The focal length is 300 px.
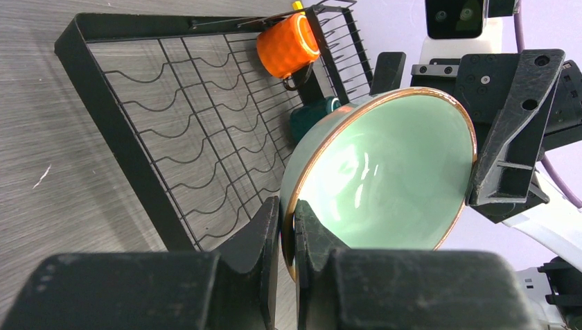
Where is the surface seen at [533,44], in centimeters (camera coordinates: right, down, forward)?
(49.6, -24.5, 60.6)

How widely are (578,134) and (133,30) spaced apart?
0.453 m

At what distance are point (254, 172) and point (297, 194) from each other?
34.7cm

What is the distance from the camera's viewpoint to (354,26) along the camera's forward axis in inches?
29.79

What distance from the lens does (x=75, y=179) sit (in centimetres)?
28.9

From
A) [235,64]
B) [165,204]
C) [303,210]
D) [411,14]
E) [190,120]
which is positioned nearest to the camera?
[303,210]

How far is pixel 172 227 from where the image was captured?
0.981 feet

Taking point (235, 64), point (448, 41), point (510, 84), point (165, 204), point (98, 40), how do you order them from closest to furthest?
point (510, 84)
point (448, 41)
point (165, 204)
point (98, 40)
point (235, 64)

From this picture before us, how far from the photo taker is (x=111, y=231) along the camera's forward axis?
304 millimetres

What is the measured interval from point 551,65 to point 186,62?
0.392 m

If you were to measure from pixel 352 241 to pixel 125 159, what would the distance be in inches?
9.25

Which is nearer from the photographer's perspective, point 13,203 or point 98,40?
point 13,203

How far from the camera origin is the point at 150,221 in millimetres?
337

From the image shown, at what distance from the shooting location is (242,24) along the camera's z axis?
468mm

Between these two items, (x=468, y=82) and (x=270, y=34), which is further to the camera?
(x=270, y=34)

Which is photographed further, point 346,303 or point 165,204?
point 165,204

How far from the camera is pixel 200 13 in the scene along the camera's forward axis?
1.571 ft

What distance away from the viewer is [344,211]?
0.176 m

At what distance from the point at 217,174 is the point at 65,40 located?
0.704 ft

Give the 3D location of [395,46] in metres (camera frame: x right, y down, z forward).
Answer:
(0.260, -0.295, 0.740)

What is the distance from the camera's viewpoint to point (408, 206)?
183 millimetres

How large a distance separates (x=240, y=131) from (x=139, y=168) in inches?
7.66

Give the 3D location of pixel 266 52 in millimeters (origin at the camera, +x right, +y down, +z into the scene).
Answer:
(-43, -196, 521)
